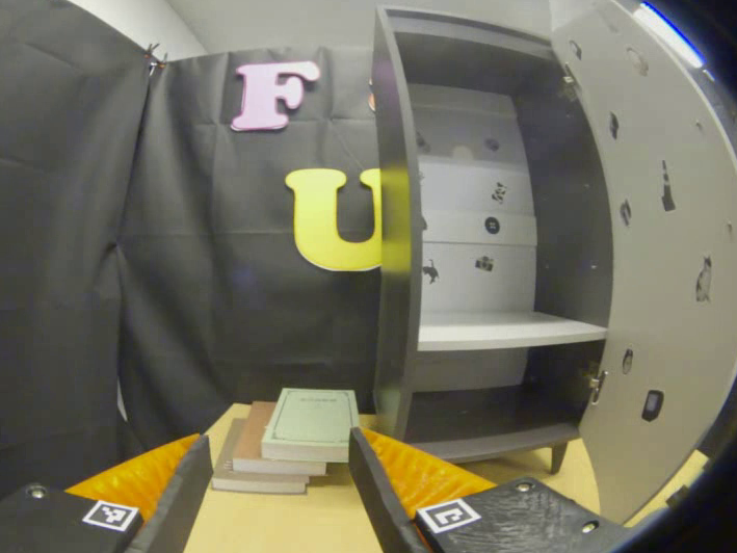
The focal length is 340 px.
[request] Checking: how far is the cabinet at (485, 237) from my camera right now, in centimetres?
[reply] approx. 76.8 centimetres
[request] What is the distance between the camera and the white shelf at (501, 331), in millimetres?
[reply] approx. 515 millimetres
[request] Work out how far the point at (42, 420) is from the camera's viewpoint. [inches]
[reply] approx. 16.6 inches
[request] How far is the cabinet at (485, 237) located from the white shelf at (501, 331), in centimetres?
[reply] approx. 33.0 centimetres
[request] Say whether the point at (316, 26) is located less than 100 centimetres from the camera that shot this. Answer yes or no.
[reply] no
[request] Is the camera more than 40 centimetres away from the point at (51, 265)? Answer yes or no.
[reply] yes
